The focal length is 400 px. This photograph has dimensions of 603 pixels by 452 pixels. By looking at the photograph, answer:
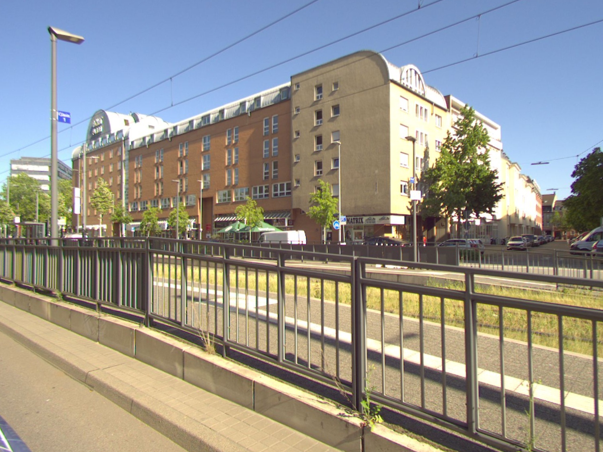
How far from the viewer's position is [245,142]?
53.2m

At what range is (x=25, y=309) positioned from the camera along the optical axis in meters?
7.24

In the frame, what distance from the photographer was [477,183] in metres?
36.7

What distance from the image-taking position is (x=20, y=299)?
7381 mm

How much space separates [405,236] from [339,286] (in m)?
32.1

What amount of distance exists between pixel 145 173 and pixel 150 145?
4.99m

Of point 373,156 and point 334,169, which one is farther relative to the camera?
point 334,169

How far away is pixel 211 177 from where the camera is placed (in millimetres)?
58431

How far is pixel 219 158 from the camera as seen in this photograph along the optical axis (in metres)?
57.4

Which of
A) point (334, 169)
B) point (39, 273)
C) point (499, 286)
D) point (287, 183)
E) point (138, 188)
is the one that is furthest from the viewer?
point (138, 188)

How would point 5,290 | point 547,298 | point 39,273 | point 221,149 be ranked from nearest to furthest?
1. point 39,273
2. point 5,290
3. point 547,298
4. point 221,149

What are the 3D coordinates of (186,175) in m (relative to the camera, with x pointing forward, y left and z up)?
(63.31, 17.95, 7.64)

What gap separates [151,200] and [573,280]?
227 ft

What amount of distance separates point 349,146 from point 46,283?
36.2 m

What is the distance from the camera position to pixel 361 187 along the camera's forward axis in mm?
39615

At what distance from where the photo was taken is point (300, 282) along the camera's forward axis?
1325 cm

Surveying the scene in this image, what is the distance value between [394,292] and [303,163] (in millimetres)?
35573

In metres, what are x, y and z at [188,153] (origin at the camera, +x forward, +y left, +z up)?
(62.91, 17.48, 10.92)

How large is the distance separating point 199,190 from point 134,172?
2238cm

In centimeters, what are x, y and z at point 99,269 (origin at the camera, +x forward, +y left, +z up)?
(542, 268, -56)

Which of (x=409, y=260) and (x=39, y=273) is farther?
(x=409, y=260)

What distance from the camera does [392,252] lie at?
15.0 metres

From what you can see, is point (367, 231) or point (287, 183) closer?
point (367, 231)
